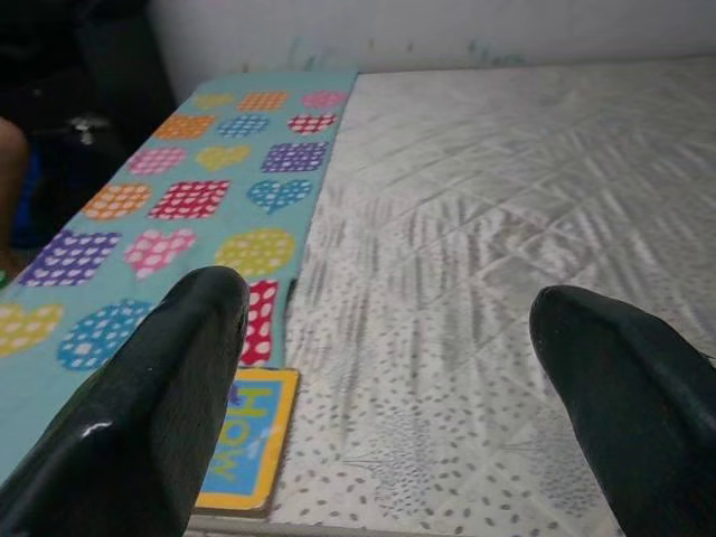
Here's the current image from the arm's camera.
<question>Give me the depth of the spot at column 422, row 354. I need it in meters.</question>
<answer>0.556 m</answer>
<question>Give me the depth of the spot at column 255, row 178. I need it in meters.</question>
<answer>0.928 m</answer>
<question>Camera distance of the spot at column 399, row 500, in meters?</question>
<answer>0.426 m</answer>
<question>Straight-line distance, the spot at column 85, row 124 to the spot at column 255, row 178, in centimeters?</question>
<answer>64.1 cm</answer>
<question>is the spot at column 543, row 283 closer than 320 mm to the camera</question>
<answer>nope</answer>
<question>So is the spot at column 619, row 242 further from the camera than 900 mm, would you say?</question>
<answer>nope</answer>
